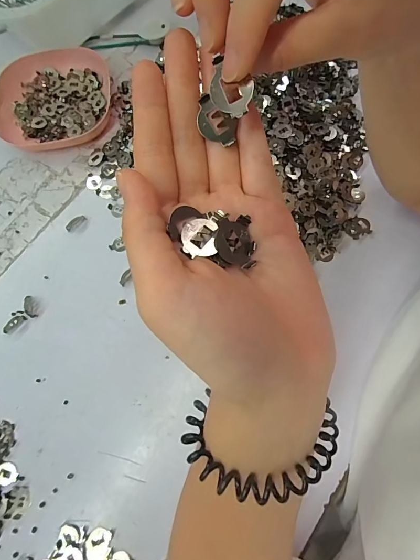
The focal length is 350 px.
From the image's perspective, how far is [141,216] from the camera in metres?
0.119

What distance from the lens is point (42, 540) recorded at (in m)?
0.307

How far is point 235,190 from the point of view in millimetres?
144

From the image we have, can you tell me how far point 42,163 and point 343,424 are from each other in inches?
16.21

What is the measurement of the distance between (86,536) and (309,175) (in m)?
0.374

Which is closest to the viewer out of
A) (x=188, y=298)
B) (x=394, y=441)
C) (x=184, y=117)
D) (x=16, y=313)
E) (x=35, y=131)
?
(x=188, y=298)

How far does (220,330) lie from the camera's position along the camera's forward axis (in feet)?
0.361

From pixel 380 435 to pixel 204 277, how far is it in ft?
0.658

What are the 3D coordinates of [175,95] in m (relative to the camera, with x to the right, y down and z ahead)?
(-0.014, -0.076, 0.133)

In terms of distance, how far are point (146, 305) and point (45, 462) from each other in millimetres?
279

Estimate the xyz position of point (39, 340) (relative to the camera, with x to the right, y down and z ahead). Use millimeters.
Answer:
(-165, 55, 346)

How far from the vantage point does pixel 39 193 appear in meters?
0.383

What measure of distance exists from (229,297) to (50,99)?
41.7 cm

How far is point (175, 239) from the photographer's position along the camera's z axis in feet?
0.441

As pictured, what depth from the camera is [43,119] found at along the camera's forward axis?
0.397m

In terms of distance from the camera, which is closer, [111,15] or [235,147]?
[235,147]

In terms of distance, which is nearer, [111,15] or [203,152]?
[203,152]

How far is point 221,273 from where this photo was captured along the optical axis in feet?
0.397

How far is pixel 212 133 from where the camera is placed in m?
0.140

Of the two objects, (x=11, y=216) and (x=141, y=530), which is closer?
(x=141, y=530)

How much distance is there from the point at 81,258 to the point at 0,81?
259 millimetres

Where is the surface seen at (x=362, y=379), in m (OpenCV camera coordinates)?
(0.138, 0.087, 0.321)

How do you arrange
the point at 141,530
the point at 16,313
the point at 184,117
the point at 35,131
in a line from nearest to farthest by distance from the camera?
the point at 184,117 < the point at 141,530 < the point at 16,313 < the point at 35,131
